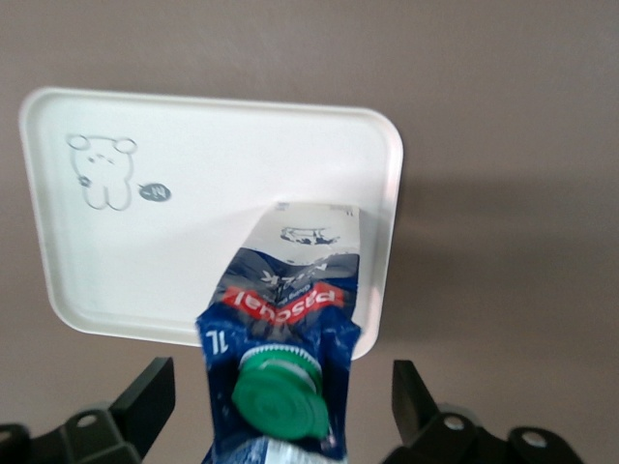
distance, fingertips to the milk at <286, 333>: 2.8 cm.
